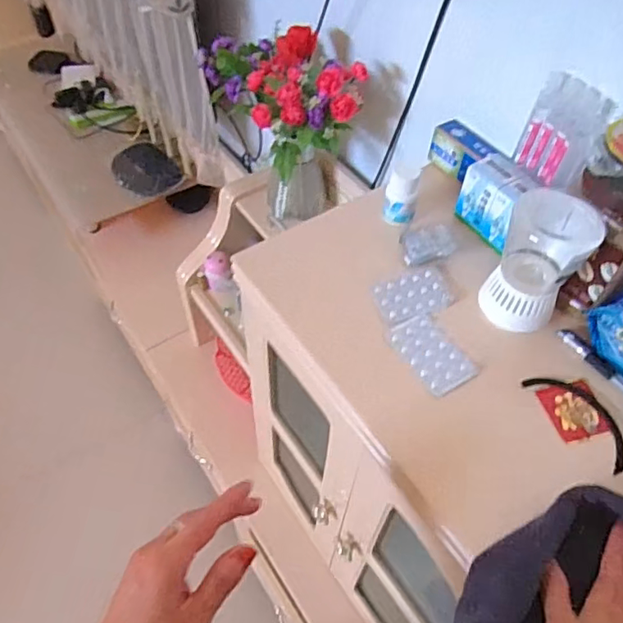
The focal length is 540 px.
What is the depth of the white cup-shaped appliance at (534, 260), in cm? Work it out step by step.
Opposite edges: (571, 195), (513, 332)
Real span: about 14.1 cm
Span in pixels = sqrt((571 - 513)^2 + (332 - 195)^2) = 149 px
Depth = focal length * real span / span in pixels = 540 * 14.1 / 149 = 51.1 cm
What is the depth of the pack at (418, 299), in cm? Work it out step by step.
Opposite edges: (376, 305), (448, 283)
Real span: about 8.1 cm
Span in pixels = sqrt((448 - 376)^2 + (305 - 283)^2) = 75 px
Depth = focal length * real span / span in pixels = 540 * 8.1 / 75 = 58.3 cm
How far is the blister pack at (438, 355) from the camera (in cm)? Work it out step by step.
Opposite edges: (404, 322), (459, 387)
Real span: about 8.5 cm
Span in pixels = sqrt((459 - 404)^2 + (387 - 322)^2) = 85 px
Depth = focal length * real span / span in pixels = 540 * 8.5 / 85 = 54.0 cm
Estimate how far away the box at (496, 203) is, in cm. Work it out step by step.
Opposite edges: (511, 162), (473, 231)
Real span: about 9.0 cm
Span in pixels = sqrt((511 - 473)^2 + (231 - 162)^2) = 79 px
Depth = focal length * real span / span in pixels = 540 * 9.0 / 79 = 61.5 cm
